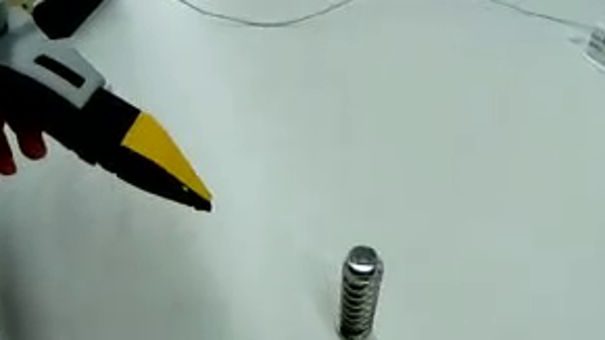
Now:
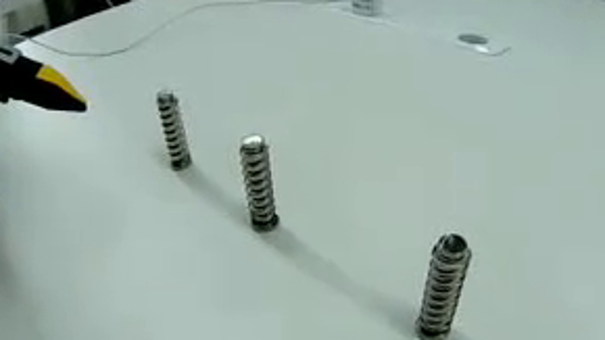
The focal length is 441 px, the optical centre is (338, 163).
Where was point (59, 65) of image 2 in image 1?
[191, 25]
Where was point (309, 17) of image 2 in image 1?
[533, 43]
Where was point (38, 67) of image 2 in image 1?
[127, 122]
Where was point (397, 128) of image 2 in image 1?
out of view
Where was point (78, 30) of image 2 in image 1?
out of view
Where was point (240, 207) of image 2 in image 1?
out of view
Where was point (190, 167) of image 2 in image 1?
out of view
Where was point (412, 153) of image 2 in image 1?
out of view
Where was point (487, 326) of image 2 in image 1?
out of view
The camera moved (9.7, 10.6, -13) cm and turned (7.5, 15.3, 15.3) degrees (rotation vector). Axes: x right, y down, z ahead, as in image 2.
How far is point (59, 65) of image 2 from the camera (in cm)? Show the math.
Match in image 1: (191, 25)
Lens distortion: too large to triangulate
Depth ~ 52.3 cm
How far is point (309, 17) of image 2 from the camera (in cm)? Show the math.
Match in image 1: (533, 43)
Lens distortion: too large to triangulate
Depth ~ 61.6 cm
